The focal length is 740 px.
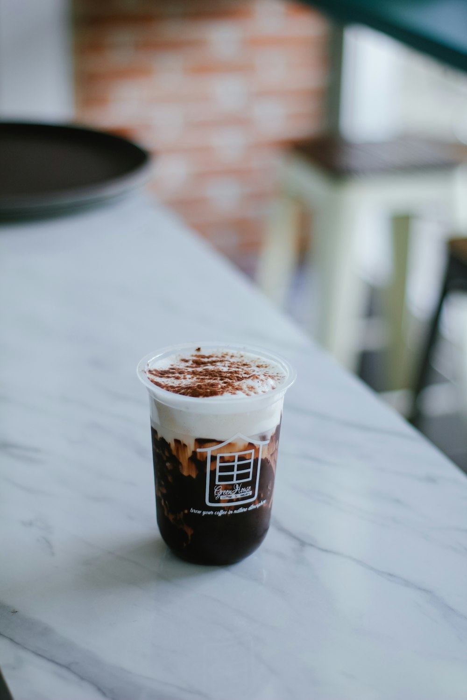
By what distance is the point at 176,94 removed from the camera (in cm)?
282

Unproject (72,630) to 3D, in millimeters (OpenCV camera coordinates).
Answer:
(-112, 195, 517)

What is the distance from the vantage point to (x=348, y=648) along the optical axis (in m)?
0.51

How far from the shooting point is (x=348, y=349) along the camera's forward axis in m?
2.41

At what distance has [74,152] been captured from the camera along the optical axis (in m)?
1.42

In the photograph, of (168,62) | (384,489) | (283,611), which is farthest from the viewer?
(168,62)

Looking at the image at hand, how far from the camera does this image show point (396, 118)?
3.17m

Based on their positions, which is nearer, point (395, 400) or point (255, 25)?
point (395, 400)

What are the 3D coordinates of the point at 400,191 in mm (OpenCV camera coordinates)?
(446, -422, 1981)

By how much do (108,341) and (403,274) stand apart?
4.67 feet

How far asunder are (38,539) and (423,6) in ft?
4.95

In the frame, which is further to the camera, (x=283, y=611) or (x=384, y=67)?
(x=384, y=67)

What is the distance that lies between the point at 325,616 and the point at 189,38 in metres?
2.61

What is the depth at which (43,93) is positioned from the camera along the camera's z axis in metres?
2.68

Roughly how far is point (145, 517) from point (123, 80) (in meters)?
2.42

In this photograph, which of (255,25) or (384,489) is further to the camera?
(255,25)

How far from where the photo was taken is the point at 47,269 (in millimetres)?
1098

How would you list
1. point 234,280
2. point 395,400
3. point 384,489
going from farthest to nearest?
point 395,400 → point 234,280 → point 384,489

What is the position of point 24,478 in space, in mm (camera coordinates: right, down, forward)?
(-190, 117, 678)

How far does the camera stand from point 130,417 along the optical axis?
0.77 meters

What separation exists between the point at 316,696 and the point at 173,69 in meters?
2.65

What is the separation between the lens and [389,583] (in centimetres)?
57

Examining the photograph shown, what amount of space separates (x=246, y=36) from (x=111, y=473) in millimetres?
2502
